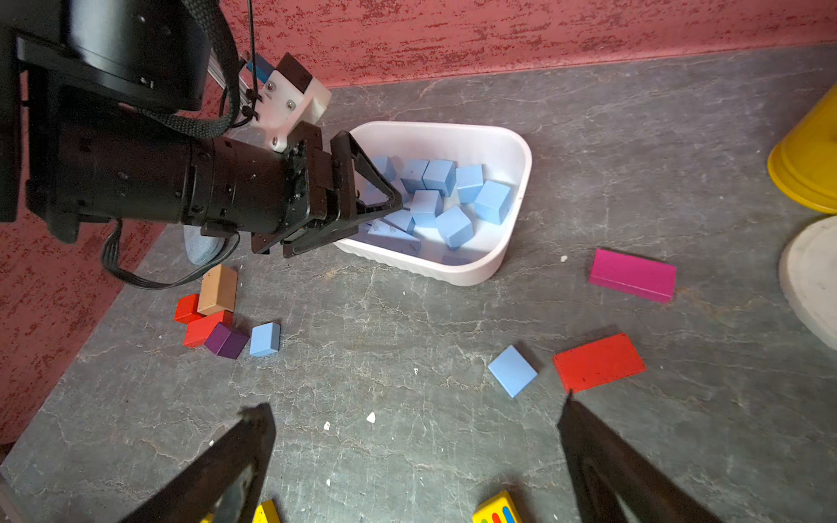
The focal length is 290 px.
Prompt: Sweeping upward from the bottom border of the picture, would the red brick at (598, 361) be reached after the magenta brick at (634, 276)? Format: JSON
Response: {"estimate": "no"}

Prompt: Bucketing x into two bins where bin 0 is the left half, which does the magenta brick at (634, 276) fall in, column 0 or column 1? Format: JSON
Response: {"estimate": "column 1"}

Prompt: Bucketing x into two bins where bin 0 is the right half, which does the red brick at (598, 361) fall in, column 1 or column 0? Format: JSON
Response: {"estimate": "column 0"}

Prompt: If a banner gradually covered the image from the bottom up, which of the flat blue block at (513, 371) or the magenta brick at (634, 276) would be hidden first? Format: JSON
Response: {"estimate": "the flat blue block"}

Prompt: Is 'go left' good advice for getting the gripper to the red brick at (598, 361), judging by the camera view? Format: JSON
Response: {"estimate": "no"}

